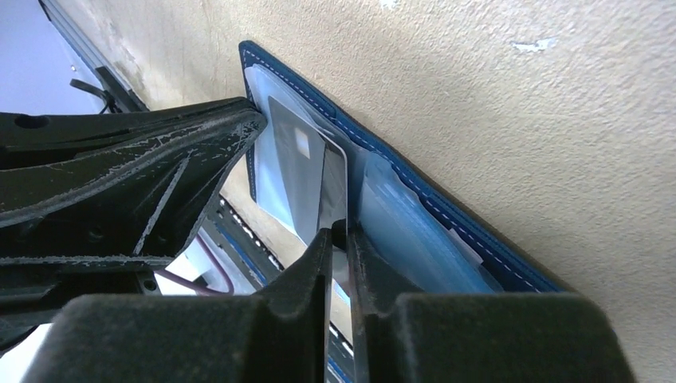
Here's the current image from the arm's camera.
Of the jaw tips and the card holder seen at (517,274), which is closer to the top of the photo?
the jaw tips
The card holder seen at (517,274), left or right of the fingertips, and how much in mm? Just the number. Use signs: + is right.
50
